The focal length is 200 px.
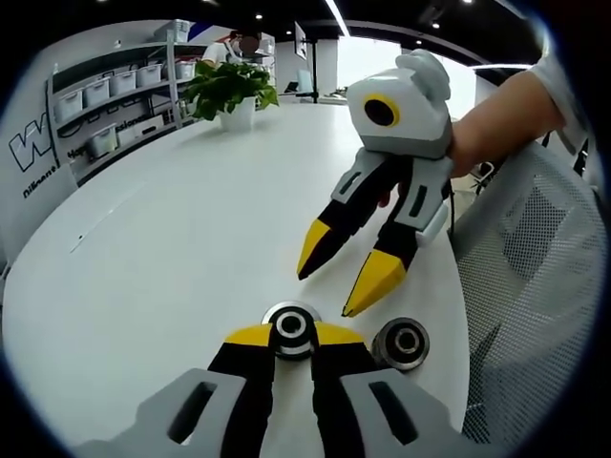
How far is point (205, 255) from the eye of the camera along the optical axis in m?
0.199

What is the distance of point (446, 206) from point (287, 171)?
288 millimetres

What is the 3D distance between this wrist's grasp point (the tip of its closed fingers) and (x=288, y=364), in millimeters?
37

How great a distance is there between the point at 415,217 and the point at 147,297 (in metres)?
0.244

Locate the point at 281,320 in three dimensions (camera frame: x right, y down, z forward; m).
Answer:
(-0.014, 0.059, 0.127)

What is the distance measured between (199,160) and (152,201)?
184 mm

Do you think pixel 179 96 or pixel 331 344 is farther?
pixel 179 96

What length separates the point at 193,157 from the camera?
0.455 meters

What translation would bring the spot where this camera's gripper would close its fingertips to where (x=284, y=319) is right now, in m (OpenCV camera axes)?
(-0.015, 0.001, 0.013)

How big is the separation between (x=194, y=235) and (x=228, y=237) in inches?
1.88

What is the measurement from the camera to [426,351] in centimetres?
10.4

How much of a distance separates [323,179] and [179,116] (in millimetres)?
2394

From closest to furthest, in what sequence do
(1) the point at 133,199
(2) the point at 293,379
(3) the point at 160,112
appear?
1. (2) the point at 293,379
2. (1) the point at 133,199
3. (3) the point at 160,112

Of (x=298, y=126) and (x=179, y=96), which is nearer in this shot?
(x=298, y=126)

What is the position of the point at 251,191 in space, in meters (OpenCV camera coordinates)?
(-0.076, -0.062, 0.299)

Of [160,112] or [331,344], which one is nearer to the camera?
[331,344]

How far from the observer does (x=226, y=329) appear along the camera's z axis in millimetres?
139

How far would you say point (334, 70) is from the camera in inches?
154.57

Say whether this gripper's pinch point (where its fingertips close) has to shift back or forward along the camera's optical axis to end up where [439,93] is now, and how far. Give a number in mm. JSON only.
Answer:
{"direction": "back", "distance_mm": 22}

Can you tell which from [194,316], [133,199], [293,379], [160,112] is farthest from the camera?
[160,112]

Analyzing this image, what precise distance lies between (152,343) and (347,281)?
0.612 ft

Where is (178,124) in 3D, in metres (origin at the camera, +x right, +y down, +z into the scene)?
(-1.438, -1.255, 1.795)

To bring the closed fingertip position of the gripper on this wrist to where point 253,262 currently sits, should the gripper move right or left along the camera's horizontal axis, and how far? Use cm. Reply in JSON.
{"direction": "left", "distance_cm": 5.0}

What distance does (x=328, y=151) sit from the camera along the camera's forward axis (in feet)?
1.456

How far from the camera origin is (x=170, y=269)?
18.2cm

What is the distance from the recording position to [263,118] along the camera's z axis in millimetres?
854

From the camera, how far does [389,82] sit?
97mm
